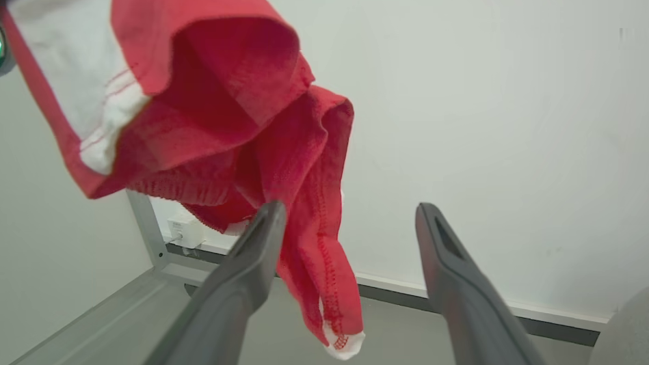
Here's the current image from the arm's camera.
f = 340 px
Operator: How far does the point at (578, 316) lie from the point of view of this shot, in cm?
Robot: 60.4cm
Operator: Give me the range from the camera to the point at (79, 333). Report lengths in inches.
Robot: 31.9in
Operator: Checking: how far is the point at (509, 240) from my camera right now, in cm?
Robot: 62.3cm
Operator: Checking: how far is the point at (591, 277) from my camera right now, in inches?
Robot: 22.5in
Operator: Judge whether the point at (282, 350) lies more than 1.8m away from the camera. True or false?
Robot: false
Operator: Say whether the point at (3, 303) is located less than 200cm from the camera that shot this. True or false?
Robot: true
